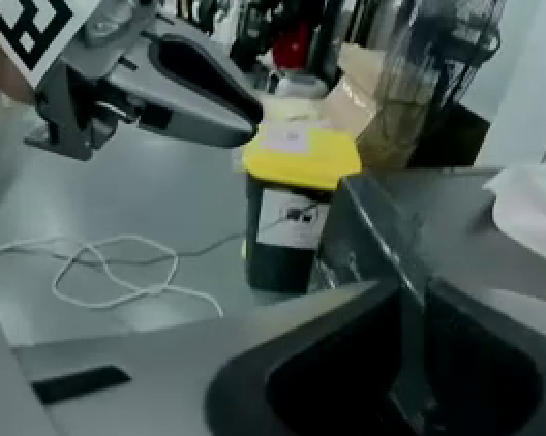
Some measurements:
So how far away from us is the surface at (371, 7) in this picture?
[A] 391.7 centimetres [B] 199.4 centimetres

B

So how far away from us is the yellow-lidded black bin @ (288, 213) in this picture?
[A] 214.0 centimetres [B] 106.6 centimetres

B

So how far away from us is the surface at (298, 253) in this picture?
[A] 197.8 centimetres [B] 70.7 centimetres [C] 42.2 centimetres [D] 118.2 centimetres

D

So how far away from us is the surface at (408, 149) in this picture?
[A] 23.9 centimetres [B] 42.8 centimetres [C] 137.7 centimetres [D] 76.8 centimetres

C

